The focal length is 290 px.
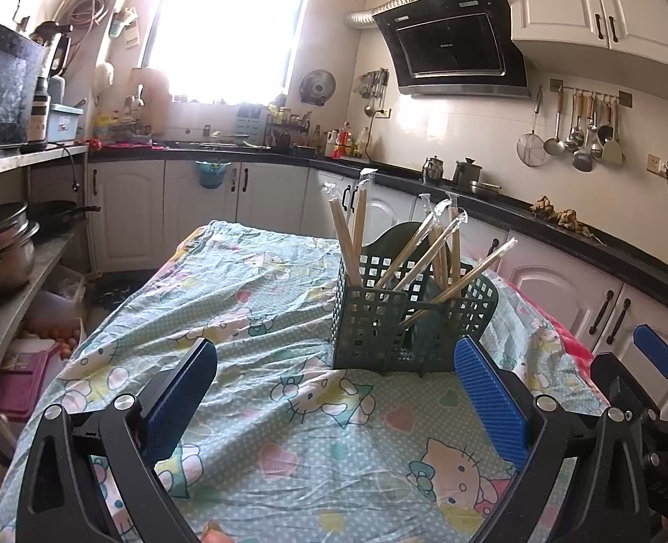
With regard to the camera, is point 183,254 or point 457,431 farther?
point 183,254

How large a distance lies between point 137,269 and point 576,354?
1755 millimetres

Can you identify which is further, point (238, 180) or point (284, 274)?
point (238, 180)

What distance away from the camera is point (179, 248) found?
0.565 metres

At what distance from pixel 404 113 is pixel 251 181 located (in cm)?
108.0

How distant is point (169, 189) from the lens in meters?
1.247

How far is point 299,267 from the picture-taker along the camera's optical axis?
549mm

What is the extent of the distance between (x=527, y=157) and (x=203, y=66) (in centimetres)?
204.5

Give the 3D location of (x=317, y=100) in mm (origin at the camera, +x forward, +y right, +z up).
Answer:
(1957, -121, 1297)

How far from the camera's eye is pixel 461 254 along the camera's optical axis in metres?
0.890

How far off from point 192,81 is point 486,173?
6.299 feet

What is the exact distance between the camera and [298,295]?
0.456 metres

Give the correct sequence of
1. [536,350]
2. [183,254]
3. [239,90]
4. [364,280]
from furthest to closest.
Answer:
[239,90], [183,254], [536,350], [364,280]

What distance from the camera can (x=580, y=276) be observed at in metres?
0.559

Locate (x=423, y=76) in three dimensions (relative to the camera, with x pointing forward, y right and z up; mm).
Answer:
(1379, 527, 1136)

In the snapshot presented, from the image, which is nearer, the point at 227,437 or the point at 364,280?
the point at 227,437

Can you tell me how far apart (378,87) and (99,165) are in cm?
186.8

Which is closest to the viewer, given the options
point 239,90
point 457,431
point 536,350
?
point 457,431

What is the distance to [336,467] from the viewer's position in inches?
7.71

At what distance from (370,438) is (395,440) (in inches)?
0.96

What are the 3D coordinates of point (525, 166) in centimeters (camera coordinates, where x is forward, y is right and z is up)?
(109.3, 89.7, 48.3)

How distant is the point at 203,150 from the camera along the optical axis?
126.6cm

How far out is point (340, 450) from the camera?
213mm
